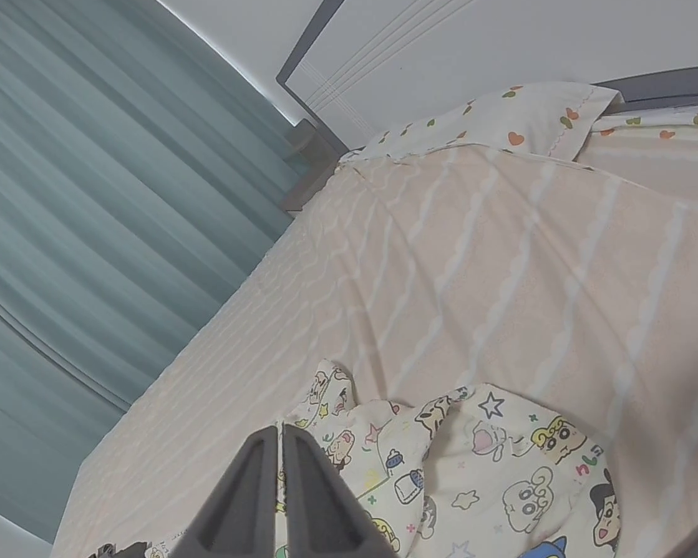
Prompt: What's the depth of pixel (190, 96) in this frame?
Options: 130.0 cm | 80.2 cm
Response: 130.0 cm

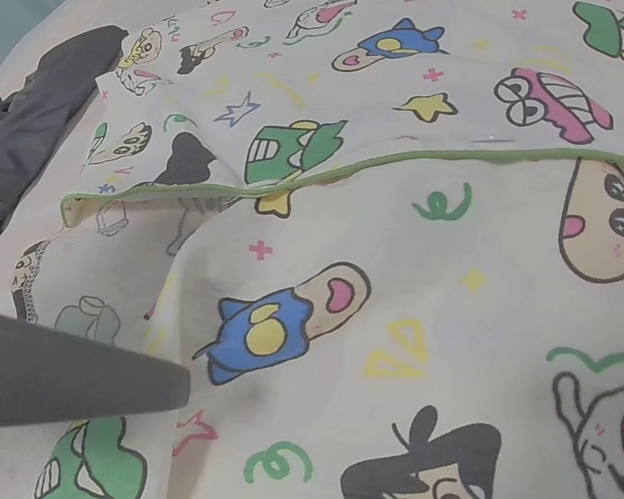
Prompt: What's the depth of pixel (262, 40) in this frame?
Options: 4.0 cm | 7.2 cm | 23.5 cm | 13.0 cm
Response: 23.5 cm

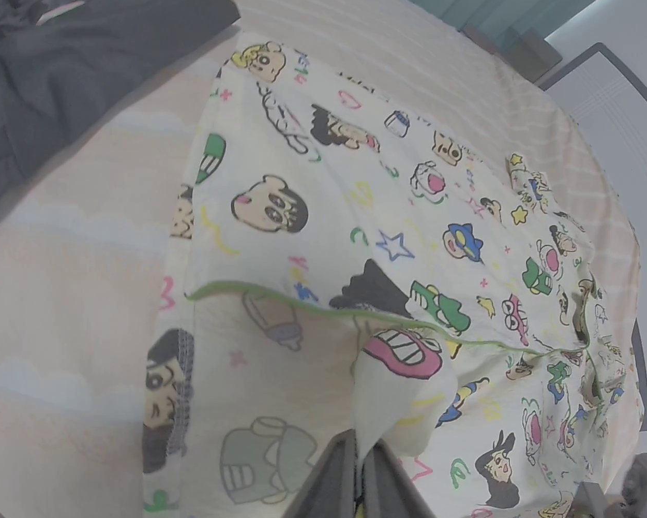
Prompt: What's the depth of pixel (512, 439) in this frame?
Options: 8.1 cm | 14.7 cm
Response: 14.7 cm

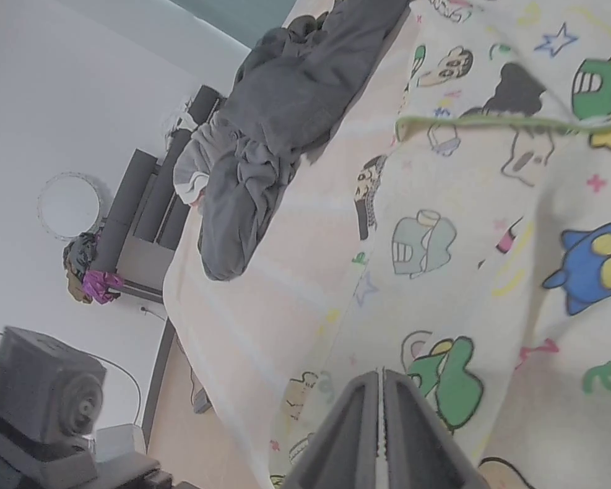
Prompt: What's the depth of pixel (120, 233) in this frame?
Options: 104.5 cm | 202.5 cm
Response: 202.5 cm

